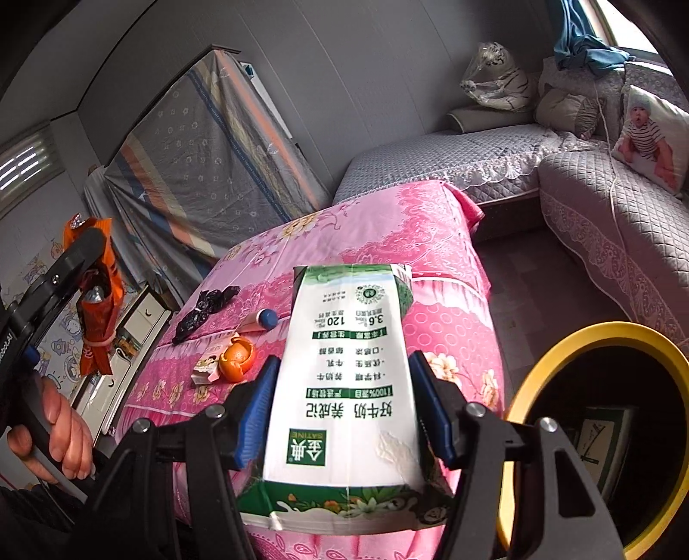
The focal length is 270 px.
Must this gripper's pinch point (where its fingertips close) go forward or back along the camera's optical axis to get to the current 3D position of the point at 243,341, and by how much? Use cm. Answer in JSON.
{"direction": "forward", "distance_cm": 24.3}

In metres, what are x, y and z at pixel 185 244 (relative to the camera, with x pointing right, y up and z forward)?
(-1.242, 0.377, 1.784)

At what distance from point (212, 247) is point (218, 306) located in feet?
4.862

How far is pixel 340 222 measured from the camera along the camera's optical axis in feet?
1.913

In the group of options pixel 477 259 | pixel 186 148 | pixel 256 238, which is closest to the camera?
pixel 477 259

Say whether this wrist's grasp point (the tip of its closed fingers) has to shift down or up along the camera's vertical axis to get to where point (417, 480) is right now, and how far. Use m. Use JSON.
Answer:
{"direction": "down", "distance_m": 0.024}

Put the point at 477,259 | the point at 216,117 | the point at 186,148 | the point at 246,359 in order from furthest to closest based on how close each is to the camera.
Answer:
1. the point at 186,148
2. the point at 216,117
3. the point at 477,259
4. the point at 246,359

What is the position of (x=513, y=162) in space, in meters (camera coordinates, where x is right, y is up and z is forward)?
(0.684, 0.531, 0.817)

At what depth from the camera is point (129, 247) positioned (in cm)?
189.2

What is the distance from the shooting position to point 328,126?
164.4cm

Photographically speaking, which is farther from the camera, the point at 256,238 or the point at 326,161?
the point at 326,161

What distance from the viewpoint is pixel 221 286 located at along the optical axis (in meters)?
0.636

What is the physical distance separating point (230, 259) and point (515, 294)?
1040 mm

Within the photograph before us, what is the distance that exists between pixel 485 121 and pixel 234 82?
4.994 ft

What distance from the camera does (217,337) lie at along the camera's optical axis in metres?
0.461

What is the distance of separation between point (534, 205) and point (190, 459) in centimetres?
126.0

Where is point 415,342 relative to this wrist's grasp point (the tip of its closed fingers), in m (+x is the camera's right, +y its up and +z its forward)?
(0.072, -0.014, 0.134)

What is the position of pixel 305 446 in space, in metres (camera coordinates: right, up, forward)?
(-0.013, -0.053, 0.080)

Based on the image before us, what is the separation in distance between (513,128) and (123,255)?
130.34 inches

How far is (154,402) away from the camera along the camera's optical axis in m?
0.387

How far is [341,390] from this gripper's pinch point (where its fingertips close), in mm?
34

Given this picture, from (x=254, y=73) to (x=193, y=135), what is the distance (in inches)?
23.25

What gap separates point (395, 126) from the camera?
1.600 metres

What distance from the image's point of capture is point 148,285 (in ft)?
7.115

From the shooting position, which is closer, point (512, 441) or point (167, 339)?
point (512, 441)

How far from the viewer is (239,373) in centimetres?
33.4

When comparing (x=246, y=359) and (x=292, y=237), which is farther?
(x=292, y=237)
